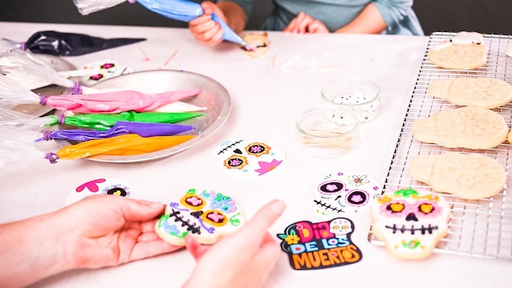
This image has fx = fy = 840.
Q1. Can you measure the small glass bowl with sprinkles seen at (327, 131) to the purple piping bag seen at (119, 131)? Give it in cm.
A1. About 29.1 cm

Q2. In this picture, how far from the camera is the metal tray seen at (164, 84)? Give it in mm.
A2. About 1321 mm

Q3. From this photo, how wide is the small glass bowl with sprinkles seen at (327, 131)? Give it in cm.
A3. About 8.4 cm

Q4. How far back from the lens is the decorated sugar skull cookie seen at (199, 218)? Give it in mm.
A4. About 1006 mm

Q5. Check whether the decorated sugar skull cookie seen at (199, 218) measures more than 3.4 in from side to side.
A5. No

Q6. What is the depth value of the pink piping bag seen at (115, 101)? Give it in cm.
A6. About 122.3 cm

